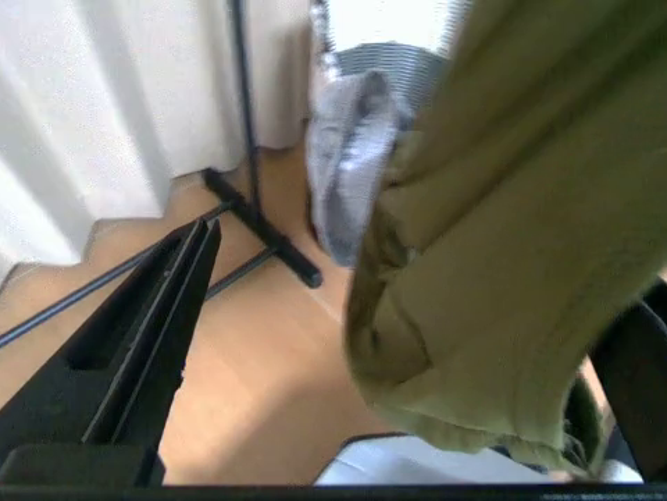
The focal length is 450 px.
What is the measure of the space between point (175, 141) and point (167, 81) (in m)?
0.145

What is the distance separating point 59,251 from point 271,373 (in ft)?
1.566

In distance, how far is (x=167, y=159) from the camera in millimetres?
1014

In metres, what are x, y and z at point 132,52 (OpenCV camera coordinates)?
(-0.349, -0.347, 0.802)

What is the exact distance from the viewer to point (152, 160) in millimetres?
948

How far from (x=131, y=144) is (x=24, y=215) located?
21.8 cm

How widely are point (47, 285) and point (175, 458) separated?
1.448ft

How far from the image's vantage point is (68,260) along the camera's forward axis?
36.36 inches

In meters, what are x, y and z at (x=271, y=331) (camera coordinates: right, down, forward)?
(-0.122, 0.162, 0.916)

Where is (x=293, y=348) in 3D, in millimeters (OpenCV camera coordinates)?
(-76, 193, 901)

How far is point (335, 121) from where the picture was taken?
1.985ft

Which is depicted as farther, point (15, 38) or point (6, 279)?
point (6, 279)

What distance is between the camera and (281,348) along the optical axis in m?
0.899

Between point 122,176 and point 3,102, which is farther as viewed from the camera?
point 122,176

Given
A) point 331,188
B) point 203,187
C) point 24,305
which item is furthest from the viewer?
point 203,187

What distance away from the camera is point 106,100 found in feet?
2.522

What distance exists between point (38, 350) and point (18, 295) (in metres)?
0.128

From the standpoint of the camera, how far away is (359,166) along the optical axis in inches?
23.25

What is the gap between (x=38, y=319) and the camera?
0.880 m

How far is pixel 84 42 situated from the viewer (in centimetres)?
68.8

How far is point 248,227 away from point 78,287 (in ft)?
1.198

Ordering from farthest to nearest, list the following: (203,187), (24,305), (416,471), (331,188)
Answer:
(203,187) → (24,305) → (331,188) → (416,471)

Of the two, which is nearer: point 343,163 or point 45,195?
point 343,163
